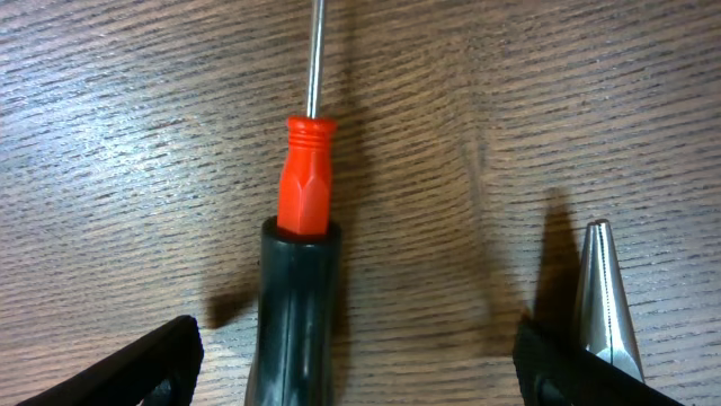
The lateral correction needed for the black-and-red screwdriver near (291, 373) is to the left.
